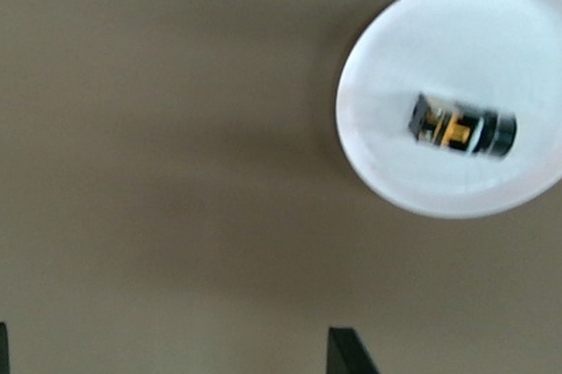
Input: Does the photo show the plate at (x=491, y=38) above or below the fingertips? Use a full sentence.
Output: The plate at (x=491, y=38) appears above the fingertips in the photo.
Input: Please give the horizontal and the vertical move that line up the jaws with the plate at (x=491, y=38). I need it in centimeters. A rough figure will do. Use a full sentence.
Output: Along its own axes, the gripper should go toward the plate by 21 cm to the right and 11 cm up.
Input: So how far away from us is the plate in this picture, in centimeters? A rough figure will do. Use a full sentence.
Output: In this image, the depth of the plate is roughly 38 cm.
